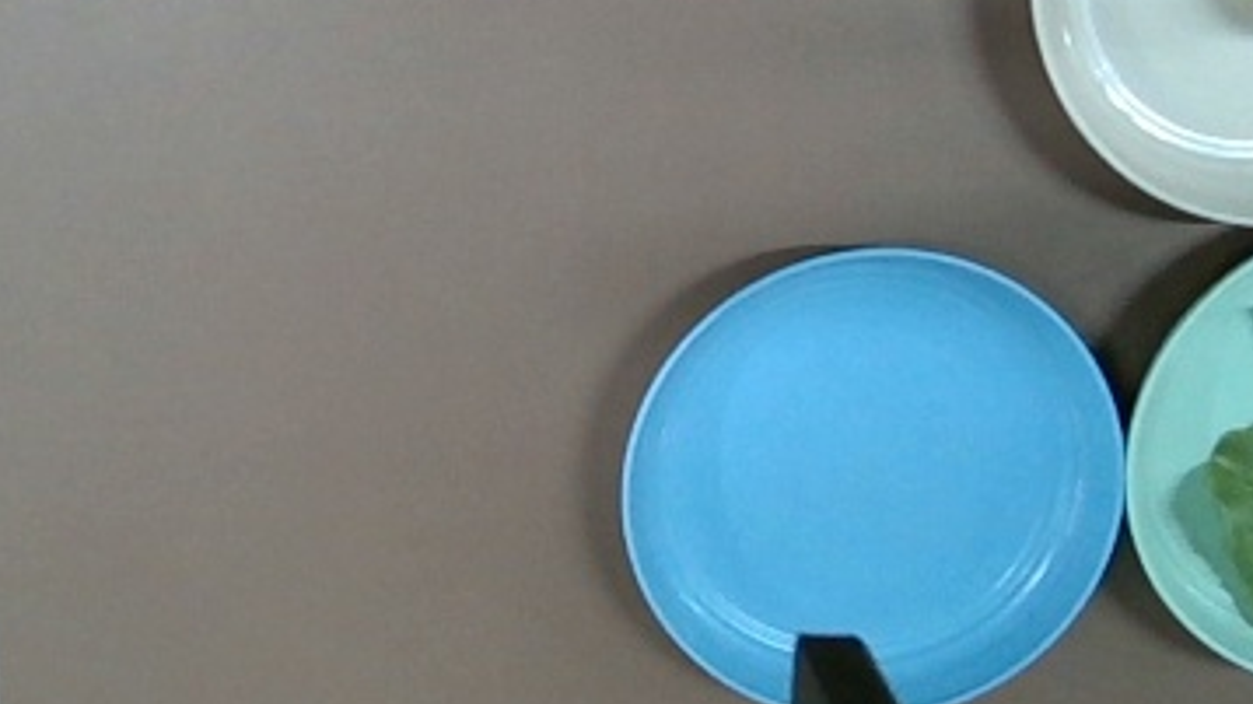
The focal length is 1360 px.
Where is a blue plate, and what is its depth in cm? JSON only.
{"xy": [876, 450], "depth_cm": 54.8}
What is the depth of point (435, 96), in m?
0.531
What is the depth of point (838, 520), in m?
0.554
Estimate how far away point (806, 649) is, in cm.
14.5
